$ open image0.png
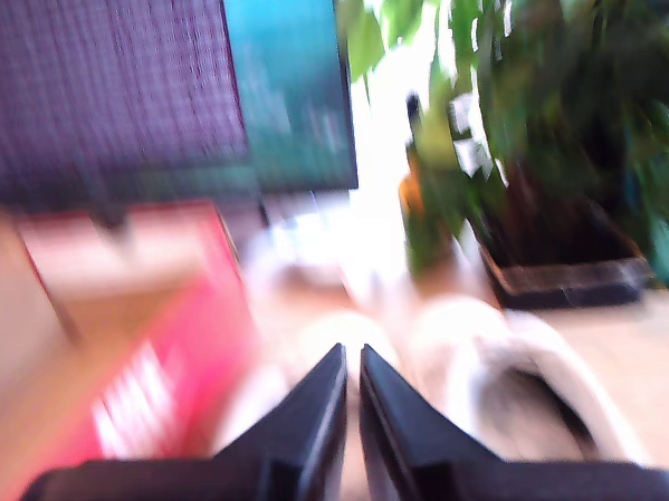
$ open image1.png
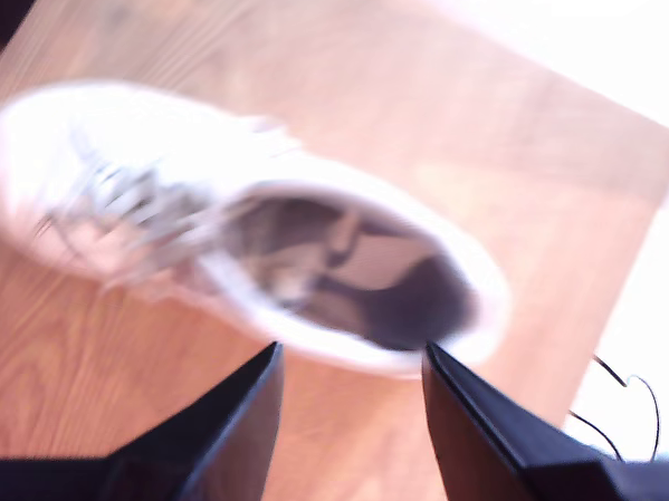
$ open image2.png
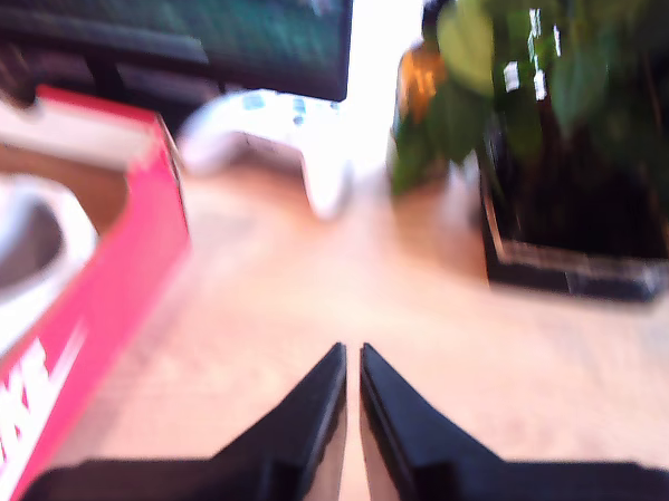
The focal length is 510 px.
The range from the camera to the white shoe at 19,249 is 305 millimetres.
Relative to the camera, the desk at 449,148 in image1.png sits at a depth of 305 millimetres.
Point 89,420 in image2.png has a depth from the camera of 297 millimetres.
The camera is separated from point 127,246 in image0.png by 473 millimetres.
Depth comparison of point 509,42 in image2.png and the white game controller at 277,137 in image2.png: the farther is the white game controller at 277,137 in image2.png.
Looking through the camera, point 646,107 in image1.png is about 310 millimetres away.
